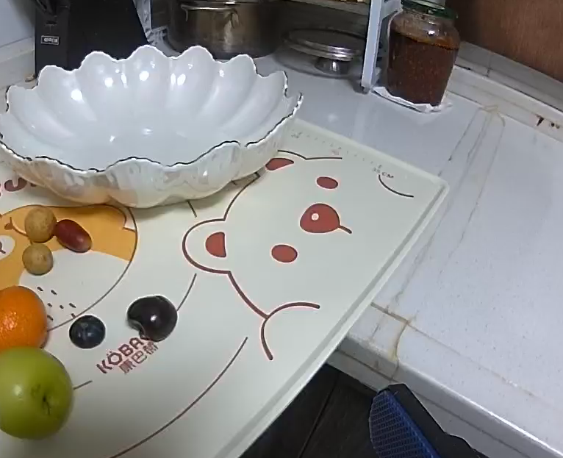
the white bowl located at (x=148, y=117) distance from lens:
480 mm.
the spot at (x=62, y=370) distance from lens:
197 mm.
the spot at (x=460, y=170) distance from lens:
488 mm.
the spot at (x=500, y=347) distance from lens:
291 mm.
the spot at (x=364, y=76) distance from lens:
604 mm.
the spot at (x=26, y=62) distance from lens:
579 mm.
